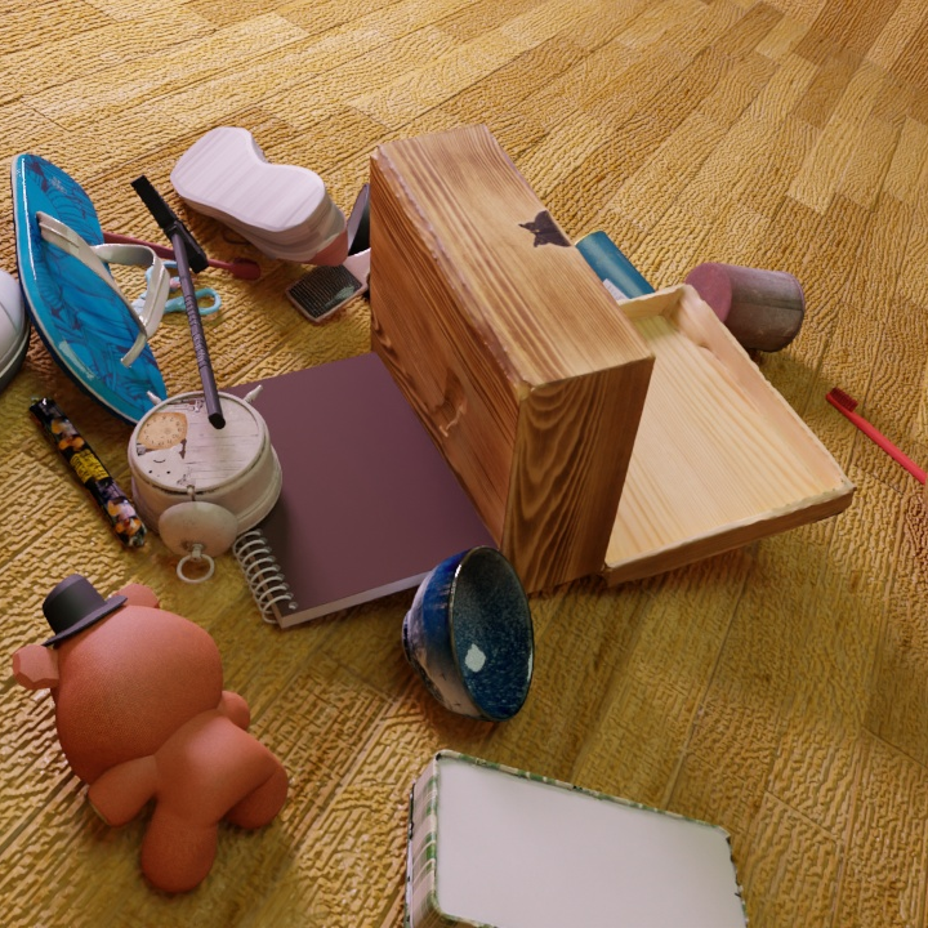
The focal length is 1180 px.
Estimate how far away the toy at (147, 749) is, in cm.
64.5
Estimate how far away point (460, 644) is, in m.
0.752
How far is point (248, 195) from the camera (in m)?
1.050
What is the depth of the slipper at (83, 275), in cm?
90.4
